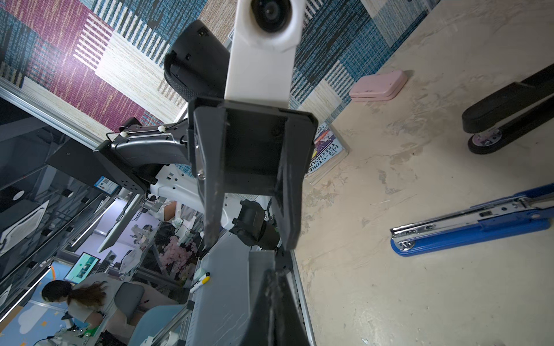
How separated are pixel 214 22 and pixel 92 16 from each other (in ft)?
1.07

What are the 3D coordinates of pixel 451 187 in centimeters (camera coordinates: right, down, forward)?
(25.9, 2.3, 28.3)

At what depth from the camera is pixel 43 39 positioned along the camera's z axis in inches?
21.40

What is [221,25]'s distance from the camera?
1.894ft

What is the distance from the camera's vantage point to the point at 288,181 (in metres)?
0.10

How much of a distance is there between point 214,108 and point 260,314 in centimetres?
10.8

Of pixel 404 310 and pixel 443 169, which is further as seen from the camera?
pixel 443 169

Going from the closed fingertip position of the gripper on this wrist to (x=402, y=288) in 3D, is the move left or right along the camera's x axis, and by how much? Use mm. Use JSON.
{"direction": "right", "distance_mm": 177}

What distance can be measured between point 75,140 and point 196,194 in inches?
24.30

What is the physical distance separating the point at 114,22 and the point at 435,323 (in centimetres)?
90.1

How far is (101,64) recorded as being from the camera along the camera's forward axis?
58.4 centimetres

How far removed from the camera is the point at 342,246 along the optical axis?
0.38m

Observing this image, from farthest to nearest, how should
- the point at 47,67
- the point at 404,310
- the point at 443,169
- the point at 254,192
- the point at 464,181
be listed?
the point at 47,67 > the point at 443,169 > the point at 464,181 > the point at 404,310 > the point at 254,192

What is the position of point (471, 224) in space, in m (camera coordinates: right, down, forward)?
(0.233, 0.059, 0.228)

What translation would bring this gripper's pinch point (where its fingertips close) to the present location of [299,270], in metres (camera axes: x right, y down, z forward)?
(0.056, 0.155, 0.333)

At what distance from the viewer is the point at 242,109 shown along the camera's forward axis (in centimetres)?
13.3

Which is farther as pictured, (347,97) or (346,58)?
(347,97)

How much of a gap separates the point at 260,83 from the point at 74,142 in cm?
89.7

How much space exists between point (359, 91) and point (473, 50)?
236 millimetres

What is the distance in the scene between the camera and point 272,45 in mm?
106

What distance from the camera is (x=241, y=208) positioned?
0.48 metres

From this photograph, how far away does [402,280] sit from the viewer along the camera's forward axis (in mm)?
271

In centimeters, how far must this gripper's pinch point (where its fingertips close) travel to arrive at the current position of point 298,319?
3.1

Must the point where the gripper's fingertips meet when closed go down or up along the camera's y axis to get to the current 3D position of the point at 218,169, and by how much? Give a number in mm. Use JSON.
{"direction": "up", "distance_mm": 51}

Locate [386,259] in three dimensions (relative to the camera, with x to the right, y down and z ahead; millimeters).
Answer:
(174, 129, 302)

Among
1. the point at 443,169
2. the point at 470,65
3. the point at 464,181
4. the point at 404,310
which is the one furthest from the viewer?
the point at 470,65

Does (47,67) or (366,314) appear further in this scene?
(47,67)
